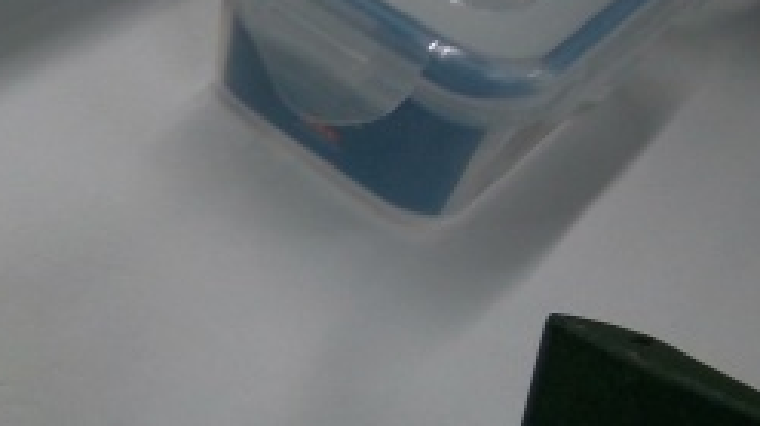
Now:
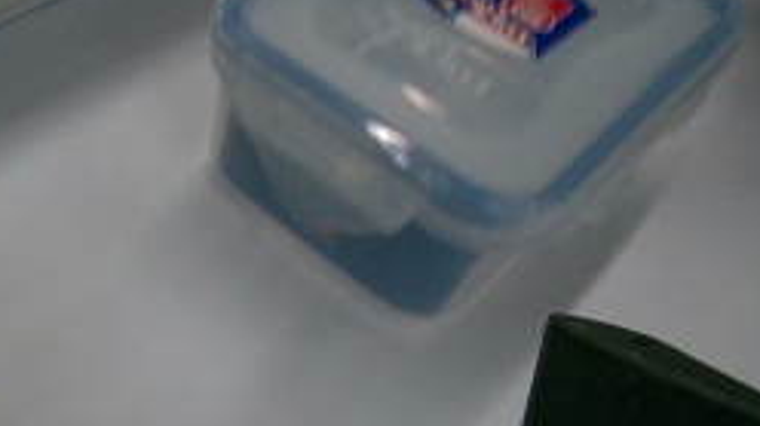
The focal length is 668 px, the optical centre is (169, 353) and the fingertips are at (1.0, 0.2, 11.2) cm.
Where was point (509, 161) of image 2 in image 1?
[506, 32]
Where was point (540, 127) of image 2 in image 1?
[541, 1]
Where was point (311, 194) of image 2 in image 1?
[310, 86]
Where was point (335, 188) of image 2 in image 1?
[333, 73]
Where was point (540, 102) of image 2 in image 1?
out of view
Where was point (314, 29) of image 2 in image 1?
out of view
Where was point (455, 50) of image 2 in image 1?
out of view
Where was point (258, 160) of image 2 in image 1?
[260, 61]
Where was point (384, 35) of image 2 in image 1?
out of view
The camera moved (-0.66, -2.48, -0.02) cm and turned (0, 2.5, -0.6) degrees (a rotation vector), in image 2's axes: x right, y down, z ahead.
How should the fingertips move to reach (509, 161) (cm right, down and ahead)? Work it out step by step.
Match in image 1: (506, 32)
Lens distortion: small
Without the rotation = (506, 32) rotated by (0, -2.5, 0.6) degrees = (473, 42)
Parallax in y = 42 - 161 = -119 px
Pixels from centre = 42 - 353 = -311 px
Depth = (focal length * move down - pixels from centre * move ahead) / parallax = (668 * (-2.48) - (-311) * (-0.02)) / (-119) = (-1656.64 - 6.22) / (-119) = -1662.86 / (-119) = 14.0 cm
Right of the camera = (x - centre x) * depth / focal length = (509 - 169) * 14.0 / 668 = 7.1 cm
Down from the camera = (y - centre y) * depth / focal length = (161 - 353) * 14.0 / 668 = -4.0 cm
From the fingertips = (right, down, depth) - fingertips = (7.1, -4.0, 14.0) - (1.0, 0.2, 11.2) = (6.1, -4.2, 2.8) cm
Between the fingers? no
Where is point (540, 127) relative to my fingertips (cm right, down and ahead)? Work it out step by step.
Match in image 1: (541, 1)
Lens distortion: small
Without the rotation = (541, 1) rotated by (0, -2.5, 0.6) degrees = (507, 13)
Parallax in y = 13 - 127 = -114 px
Pixels from centre = 13 - 353 = -340 px
Depth = (focal length * move down - pixels from centre * move ahead) / parallax = (668 * (-2.48) - (-340) * (-0.02)) / (-114) = (-1656.64 - 6.8) / (-114) = -1663.44 / (-114) = 14.6 cm
Right of the camera = (x - centre x) * depth / focal length = (540 - 169) * 14.6 / 668 = 8.1 cm
Down from the camera = (y - centre y) * depth / focal length = (127 - 353) * 14.6 / 668 = -4.9 cm
From the fingertips = (right, down, depth) - fingertips = (8.1, -4.9, 14.6) - (1.0, 0.2, 11.2) = (7.1, -5.1, 3.4) cm
Between the fingers? no
